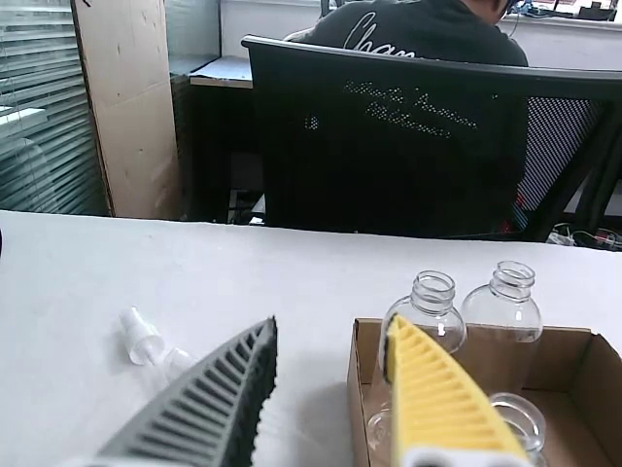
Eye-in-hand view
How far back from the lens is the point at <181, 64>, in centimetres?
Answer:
180.9 centimetres, roughly.
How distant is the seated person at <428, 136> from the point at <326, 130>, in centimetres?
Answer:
Around 15.8 centimetres.
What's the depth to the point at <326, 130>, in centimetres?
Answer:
69.8 centimetres or so.
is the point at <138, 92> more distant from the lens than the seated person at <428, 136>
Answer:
yes
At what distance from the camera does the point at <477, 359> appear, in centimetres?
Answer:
Approximately 31.0 centimetres.
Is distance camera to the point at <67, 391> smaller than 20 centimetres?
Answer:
no
